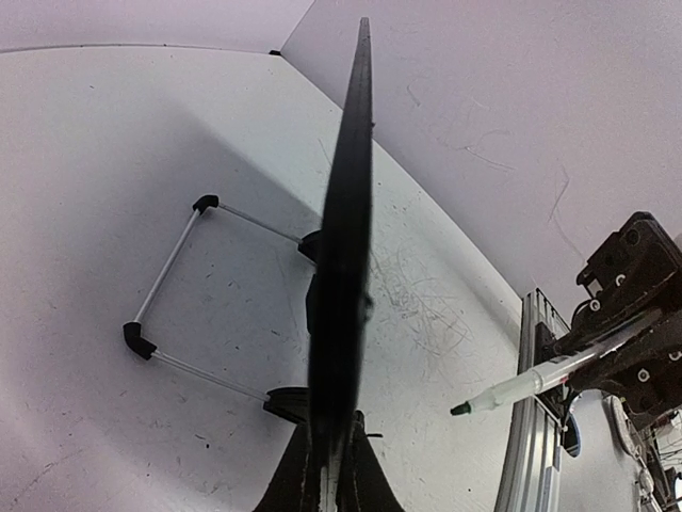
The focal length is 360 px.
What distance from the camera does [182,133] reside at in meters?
0.353

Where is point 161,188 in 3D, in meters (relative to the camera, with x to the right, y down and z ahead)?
(-0.149, -0.053, 0.290)

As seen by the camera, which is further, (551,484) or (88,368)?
(551,484)

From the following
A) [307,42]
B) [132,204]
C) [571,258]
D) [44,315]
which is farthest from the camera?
[307,42]

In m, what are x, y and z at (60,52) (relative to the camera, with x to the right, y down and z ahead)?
(-0.329, -0.237, 0.308)

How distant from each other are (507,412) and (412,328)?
6.94 inches

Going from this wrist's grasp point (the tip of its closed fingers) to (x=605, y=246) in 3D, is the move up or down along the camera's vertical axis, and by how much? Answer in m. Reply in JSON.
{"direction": "up", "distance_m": 0.053}

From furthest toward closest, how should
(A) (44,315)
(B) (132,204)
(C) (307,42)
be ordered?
(C) (307,42) → (B) (132,204) → (A) (44,315)

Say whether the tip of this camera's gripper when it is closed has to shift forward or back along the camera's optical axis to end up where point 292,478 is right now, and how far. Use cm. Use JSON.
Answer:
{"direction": "back", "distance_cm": 3.0}

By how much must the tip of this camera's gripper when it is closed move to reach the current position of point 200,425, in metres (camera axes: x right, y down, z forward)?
(-0.080, 0.054, 0.099)

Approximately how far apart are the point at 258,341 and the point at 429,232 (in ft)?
1.249

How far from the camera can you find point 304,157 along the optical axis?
0.469 metres

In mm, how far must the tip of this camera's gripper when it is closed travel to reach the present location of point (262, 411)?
148

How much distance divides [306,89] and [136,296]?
55.6 centimetres

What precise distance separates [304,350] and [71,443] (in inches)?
7.10

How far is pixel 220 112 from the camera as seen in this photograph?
0.421m

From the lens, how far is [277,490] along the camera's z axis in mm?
60

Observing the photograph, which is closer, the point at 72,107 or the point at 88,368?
the point at 88,368

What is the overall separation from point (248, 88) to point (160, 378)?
45.7 centimetres

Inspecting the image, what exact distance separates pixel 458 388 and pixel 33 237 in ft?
1.353

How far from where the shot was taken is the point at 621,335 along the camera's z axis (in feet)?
0.347

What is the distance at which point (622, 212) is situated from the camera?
0.516 m

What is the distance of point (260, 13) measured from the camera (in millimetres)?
587

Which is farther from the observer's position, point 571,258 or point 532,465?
point 571,258

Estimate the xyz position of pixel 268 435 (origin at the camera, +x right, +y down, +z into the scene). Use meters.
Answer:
(-0.042, 0.121, 0.213)

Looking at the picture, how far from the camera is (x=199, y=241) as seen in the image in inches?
11.09

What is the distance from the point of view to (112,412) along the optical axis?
165 mm
